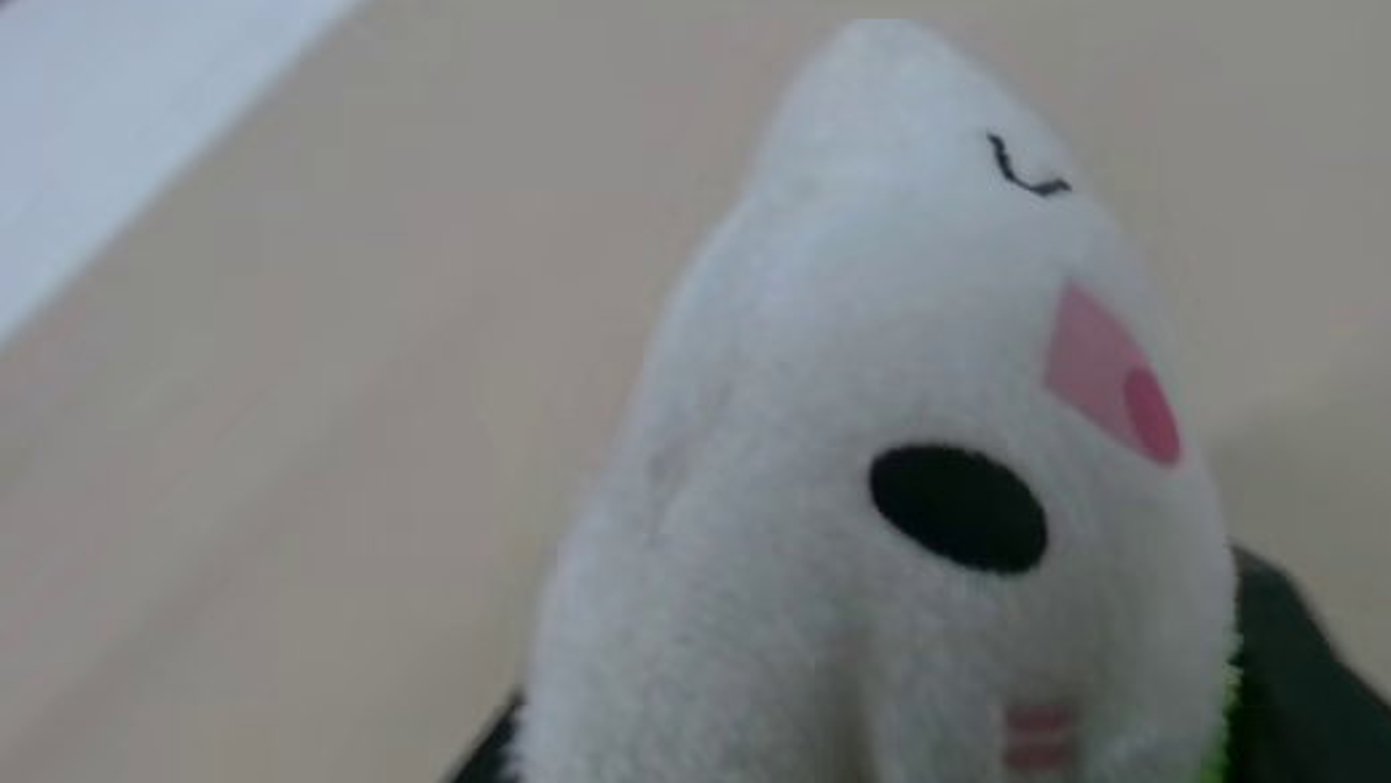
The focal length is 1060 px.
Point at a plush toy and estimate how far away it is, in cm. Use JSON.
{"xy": [885, 626], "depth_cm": 5.8}
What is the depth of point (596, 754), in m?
0.057
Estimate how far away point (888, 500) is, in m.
0.061
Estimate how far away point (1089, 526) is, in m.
0.062
